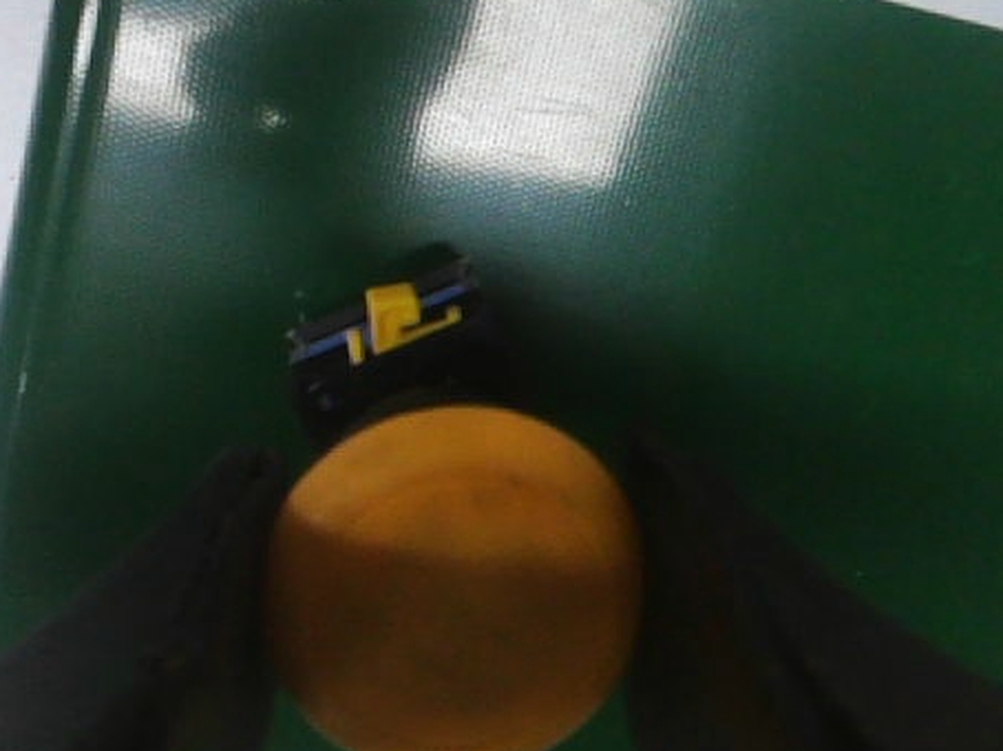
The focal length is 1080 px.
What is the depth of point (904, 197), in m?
0.175
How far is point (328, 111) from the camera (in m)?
0.167
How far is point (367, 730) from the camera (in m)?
0.107
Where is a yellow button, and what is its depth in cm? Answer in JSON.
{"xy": [458, 566], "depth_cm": 10.7}
